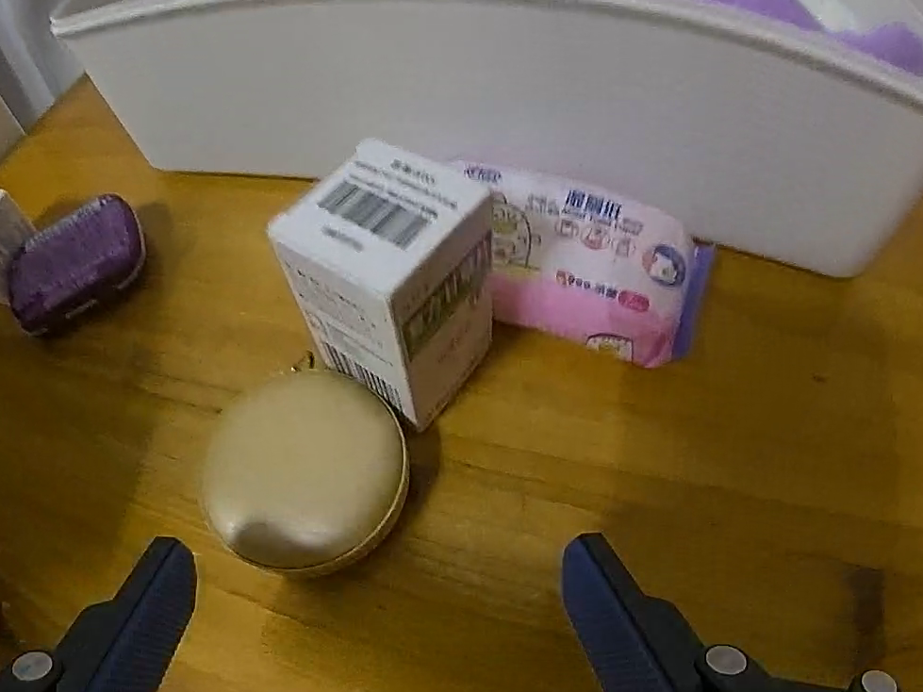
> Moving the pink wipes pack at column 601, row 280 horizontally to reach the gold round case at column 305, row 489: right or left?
Left
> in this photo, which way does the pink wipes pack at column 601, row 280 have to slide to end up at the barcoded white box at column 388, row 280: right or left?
Left
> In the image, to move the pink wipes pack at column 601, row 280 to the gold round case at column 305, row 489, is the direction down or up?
Down
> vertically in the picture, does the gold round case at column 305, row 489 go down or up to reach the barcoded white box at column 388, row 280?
Up
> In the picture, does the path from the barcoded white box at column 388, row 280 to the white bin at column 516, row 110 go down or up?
Up
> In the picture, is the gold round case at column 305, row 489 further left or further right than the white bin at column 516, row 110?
Left
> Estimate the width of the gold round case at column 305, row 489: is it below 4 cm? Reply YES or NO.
NO
